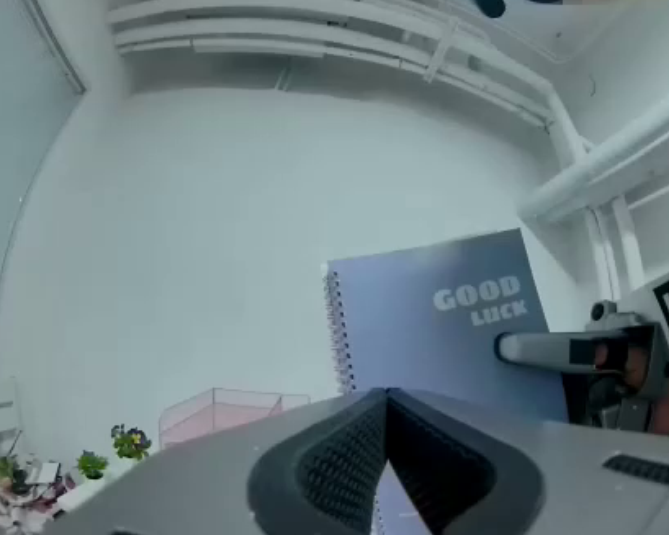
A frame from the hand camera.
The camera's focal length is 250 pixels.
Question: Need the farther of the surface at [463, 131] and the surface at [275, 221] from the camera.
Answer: the surface at [463, 131]

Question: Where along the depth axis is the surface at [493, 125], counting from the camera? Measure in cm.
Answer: 148 cm

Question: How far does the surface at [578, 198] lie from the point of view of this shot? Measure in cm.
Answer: 97 cm

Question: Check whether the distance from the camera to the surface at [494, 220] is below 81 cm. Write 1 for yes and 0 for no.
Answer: 0

